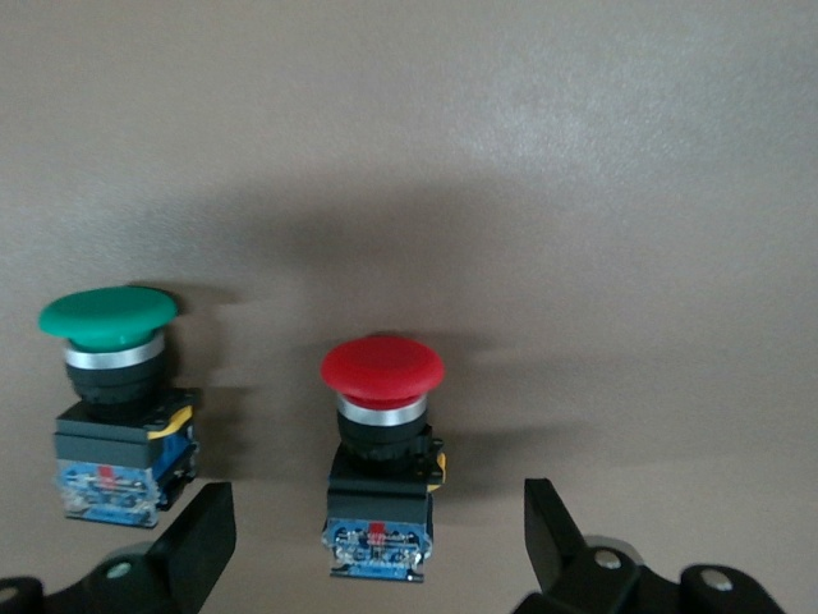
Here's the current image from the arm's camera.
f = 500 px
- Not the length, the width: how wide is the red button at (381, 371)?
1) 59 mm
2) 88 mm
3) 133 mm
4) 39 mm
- 4)
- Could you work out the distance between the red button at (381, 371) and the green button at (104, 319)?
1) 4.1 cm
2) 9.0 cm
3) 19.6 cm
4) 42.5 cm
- 2)
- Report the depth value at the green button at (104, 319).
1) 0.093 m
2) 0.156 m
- 2)
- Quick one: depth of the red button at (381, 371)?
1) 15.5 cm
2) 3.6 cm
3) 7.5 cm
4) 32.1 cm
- 1)
